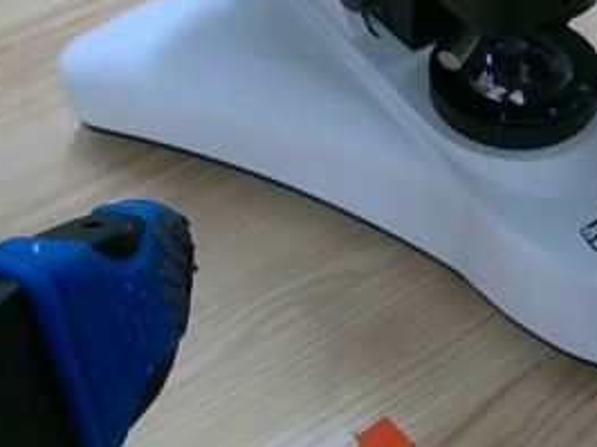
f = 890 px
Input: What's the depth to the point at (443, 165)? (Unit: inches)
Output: 12.8 inches
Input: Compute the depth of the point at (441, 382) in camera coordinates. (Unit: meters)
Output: 0.336 meters
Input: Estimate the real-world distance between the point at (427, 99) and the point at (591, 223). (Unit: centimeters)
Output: 7.7 centimeters
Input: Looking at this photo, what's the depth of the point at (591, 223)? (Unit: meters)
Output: 0.303 meters
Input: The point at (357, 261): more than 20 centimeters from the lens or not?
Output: yes
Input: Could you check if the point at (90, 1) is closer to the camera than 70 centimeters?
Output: yes
